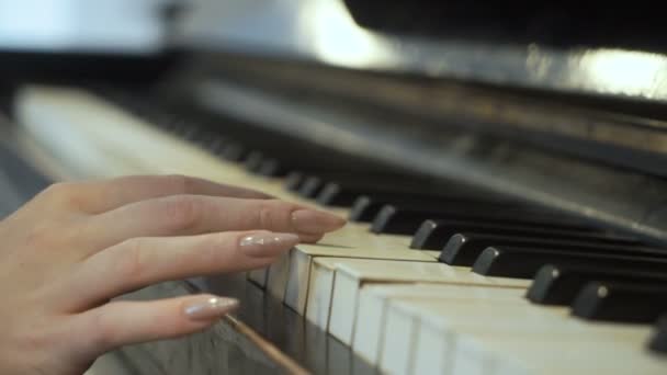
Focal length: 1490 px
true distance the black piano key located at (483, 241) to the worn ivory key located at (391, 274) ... 4.6 cm
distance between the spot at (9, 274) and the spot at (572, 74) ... 20.9 cm
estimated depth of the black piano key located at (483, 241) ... 43.7 cm
